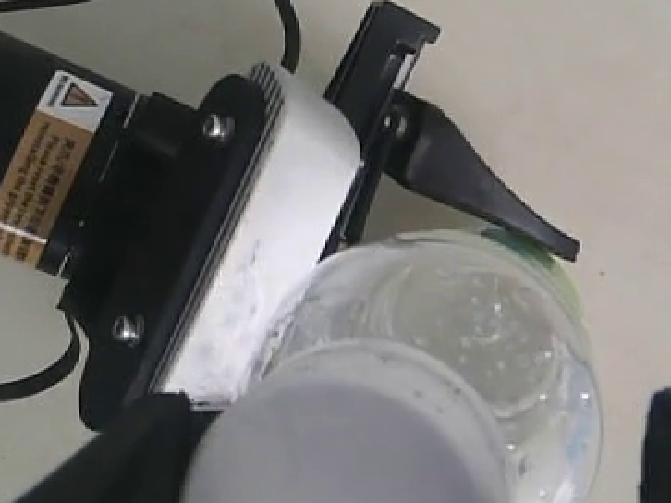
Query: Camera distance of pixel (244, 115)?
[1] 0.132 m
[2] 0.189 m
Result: 2
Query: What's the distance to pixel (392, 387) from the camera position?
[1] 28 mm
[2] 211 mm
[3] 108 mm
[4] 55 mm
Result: 3
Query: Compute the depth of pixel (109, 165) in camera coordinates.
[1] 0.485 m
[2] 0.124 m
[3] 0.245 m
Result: 3
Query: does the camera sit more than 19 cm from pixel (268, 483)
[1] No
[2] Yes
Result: 1
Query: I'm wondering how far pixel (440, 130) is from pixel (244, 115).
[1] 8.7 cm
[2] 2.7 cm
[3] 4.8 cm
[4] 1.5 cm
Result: 1
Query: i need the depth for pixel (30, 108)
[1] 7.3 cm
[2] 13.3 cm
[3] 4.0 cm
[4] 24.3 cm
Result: 4
